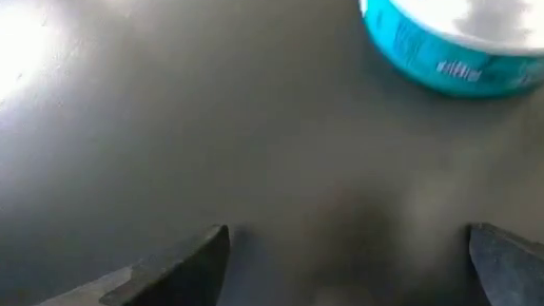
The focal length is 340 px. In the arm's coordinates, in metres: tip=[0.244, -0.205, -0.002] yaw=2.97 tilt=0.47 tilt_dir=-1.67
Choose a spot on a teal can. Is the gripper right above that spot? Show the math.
Teal can: pixel (487, 37)
Going straight down, the gripper lands at: (351, 236)
Offset right in the image: about 0.033 m
Offset up in the image: about 0.050 m
Image right, in the arm's axes = (cos(yaw), sin(yaw)) = (cos(2.97), sin(2.97)) = (-0.985, 0.171)
Image up, in the arm's axes = (-sin(yaw), cos(yaw)) = (-0.171, -0.985)
Move = offset right * image right + offset up * image up = 0.033 * (-0.985, 0.171) + 0.050 * (-0.171, -0.985) = (-0.041, -0.044) m
New position = tip + move = (0.244, -0.205) + (-0.041, -0.044) = (0.203, -0.249) m
Length of the move = sqrt((-0.041)^2 + (-0.044)^2) = 0.060 m
Lined up (within 0.02 m)? 0.060 >= 0.02, so no
